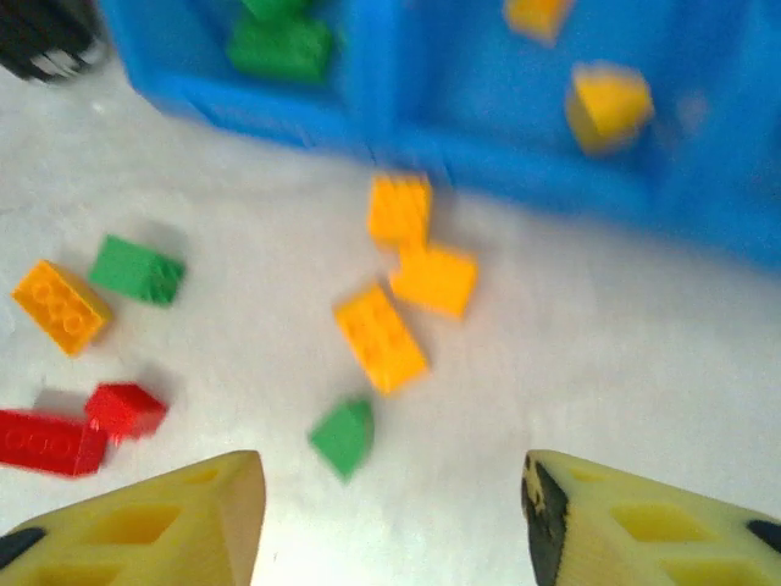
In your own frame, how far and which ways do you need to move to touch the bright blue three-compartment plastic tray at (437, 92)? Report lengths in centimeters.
3.1 right; 5.4 up; 26.2 forward
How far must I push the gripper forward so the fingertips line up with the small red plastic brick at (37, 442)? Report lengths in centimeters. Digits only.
15.0
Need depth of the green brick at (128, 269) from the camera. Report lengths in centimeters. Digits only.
28.6
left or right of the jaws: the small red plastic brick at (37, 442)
left
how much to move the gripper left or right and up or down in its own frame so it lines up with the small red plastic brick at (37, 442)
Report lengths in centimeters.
21.3 left; 13.5 down
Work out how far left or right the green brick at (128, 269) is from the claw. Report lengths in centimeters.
15.6 left
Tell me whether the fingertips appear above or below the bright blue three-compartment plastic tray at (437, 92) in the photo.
below
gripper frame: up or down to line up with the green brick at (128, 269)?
down
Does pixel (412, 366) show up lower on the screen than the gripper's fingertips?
no
